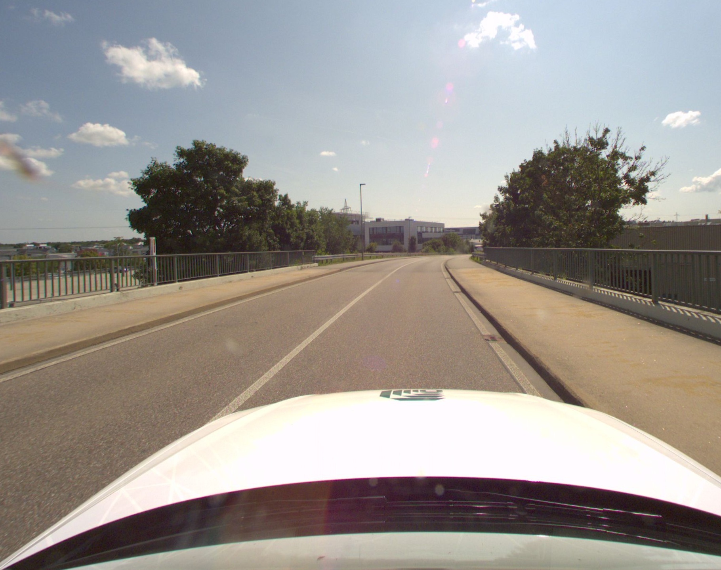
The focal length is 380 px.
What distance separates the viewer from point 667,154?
15569 millimetres

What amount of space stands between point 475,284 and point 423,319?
5730 mm

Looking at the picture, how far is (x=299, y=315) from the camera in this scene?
28.8 ft

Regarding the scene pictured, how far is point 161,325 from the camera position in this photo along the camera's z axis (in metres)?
8.12

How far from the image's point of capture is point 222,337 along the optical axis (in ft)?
22.7

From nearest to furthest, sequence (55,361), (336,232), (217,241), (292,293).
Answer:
(55,361) < (292,293) < (217,241) < (336,232)

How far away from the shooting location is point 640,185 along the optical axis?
53.8 ft

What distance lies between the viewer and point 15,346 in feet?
20.4

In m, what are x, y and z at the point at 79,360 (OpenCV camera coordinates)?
(-3.79, 0.97, 5.89)

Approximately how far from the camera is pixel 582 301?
26.5 ft

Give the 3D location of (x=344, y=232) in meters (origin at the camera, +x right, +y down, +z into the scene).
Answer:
(-1.62, -5.57, 41.55)

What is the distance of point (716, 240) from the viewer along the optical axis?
3393cm

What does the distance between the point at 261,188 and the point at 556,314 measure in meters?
22.7

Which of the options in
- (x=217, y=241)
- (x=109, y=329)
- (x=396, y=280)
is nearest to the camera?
(x=109, y=329)

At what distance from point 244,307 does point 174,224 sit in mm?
20677

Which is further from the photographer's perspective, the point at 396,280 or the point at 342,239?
the point at 342,239

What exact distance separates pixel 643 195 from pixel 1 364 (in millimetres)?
21648

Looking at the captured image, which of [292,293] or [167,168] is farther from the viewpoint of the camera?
[167,168]

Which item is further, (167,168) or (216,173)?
(216,173)

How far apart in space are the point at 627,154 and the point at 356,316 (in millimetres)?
16039

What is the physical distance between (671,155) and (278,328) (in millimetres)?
18720

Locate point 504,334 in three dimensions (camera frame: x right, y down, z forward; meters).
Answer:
(2.39, 0.81, 6.23)

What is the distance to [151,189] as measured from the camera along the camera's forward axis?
82.7ft
